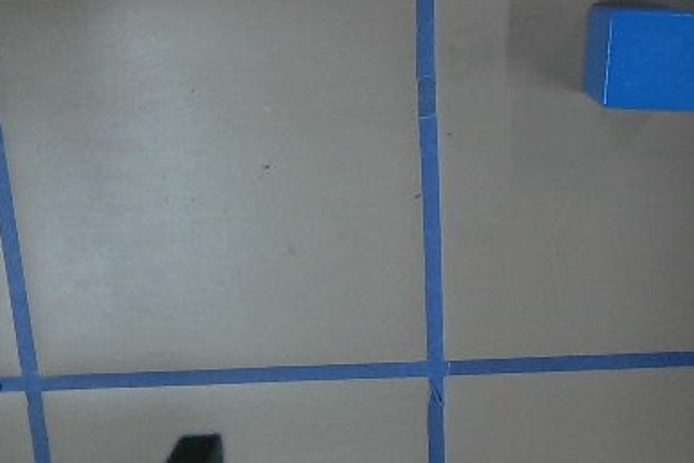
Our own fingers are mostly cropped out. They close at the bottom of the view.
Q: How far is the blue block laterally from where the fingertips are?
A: To be in line with the blue block, the fingertips should slide 10.4 centimeters to the right.
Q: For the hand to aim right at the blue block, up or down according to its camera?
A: Pointing the TCP at the blue block means moving it in the image up.
